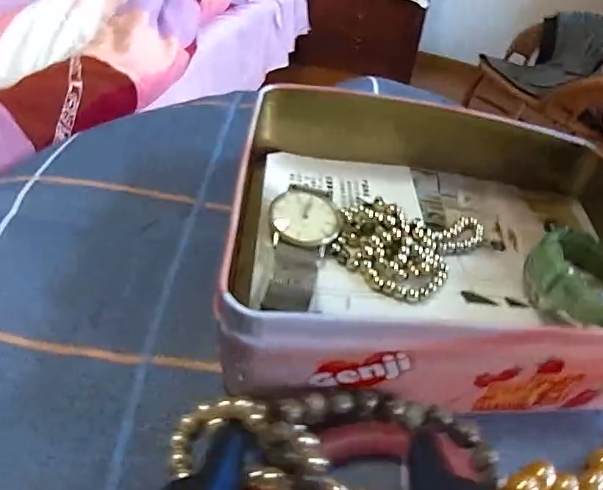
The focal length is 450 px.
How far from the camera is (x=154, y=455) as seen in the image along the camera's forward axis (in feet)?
0.402

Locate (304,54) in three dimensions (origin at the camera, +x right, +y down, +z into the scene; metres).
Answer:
(0.004, -0.884, 1.954)

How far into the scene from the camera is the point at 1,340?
14.2 cm

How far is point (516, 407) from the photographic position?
13.9 cm

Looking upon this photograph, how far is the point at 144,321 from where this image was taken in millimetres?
160

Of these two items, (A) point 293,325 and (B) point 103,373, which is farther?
(B) point 103,373

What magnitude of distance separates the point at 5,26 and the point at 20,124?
1.184ft

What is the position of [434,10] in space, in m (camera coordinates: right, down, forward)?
(0.645, -1.228, 2.016)

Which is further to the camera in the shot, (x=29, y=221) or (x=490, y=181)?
(x=490, y=181)

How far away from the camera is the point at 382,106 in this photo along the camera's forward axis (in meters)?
0.223

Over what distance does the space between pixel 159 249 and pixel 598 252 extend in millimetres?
212

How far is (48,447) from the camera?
118 mm

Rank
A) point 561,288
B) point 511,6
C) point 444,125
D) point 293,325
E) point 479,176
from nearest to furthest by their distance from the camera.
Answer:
point 293,325 → point 561,288 → point 444,125 → point 479,176 → point 511,6

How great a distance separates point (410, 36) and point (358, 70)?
0.292 metres

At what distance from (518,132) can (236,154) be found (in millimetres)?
156

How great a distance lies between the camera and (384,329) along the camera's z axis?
0.113 m

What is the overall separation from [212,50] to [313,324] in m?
0.959

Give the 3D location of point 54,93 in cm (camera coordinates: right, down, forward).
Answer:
(-29.3, -19.5, 46.3)

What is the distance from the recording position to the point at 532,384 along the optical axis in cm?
12.9

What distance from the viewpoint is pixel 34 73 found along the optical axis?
48.2cm

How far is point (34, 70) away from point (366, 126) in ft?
1.984

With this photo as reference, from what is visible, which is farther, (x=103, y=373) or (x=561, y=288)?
(x=561, y=288)

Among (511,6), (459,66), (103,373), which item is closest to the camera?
(103,373)
